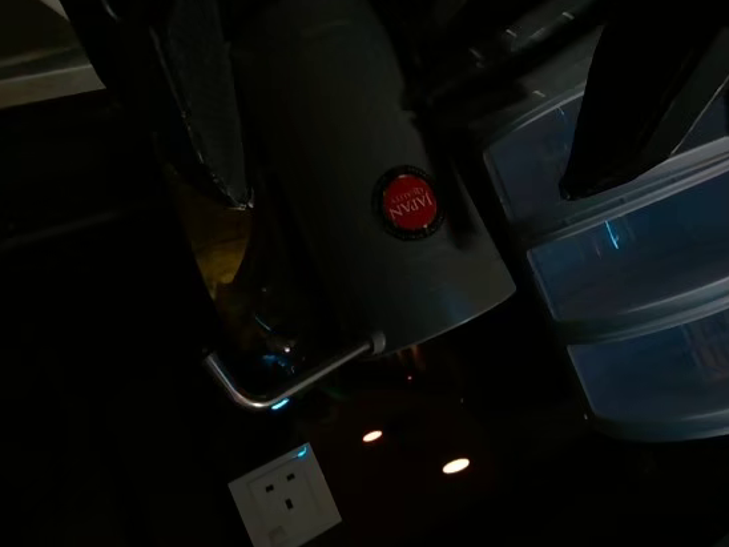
### Looking at this photo, is the surface at (720,414) or the surface at (554,322) farther from where the picture was taken?
surface at (554,322)

### The wall socket @ (285,505) — depth? [mm]
488

### Is the surface at (236,286) more than 200 millimeters from where the picture was taken?
Yep

### How far back from the lens is the surface at (280,481)? [mm]
490

### Depth to the surface at (335,489), please. [mm]
505

### need distance the surface at (236,320) to the wall socket @ (285,505)
[mm]
184

### Calculate the distance from the surface at (554,322) to the surface at (335,489). [mm]
262

